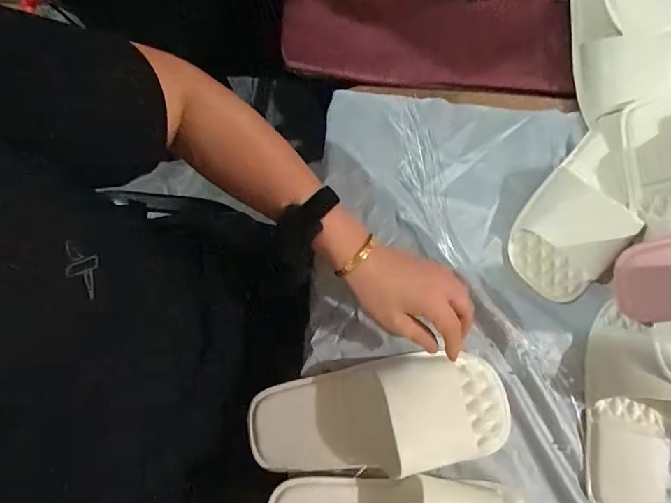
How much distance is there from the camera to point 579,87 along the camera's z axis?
554mm

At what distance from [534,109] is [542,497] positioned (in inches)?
17.27

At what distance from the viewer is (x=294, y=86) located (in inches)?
27.41

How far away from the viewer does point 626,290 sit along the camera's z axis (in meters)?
0.453

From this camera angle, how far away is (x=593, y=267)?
493 mm

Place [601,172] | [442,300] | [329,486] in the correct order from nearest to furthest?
1. [442,300]
2. [329,486]
3. [601,172]

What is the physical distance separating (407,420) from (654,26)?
0.529 m

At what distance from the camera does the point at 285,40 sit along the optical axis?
22.31 inches

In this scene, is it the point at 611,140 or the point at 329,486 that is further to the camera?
the point at 611,140

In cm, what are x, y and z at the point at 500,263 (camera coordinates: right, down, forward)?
(18.7, 1.3, 51.5)

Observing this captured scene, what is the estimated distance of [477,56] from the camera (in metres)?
0.570

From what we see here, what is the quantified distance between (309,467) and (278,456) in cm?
3.5

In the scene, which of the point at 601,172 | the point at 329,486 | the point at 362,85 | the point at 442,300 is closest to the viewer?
the point at 442,300

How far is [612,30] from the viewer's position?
1.760 ft

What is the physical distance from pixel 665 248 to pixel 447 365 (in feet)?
0.788

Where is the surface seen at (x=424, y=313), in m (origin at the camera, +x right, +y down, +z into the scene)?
(0.080, 0.056, 0.409)

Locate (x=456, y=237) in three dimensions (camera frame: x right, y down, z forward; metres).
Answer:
(0.140, -0.016, 0.524)

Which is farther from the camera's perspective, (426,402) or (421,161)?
(421,161)

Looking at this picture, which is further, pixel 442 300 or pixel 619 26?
pixel 619 26

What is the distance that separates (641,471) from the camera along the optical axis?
46.1cm

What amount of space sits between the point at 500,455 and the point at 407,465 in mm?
113

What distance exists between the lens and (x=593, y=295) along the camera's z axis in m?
0.498

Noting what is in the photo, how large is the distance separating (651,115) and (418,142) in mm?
259
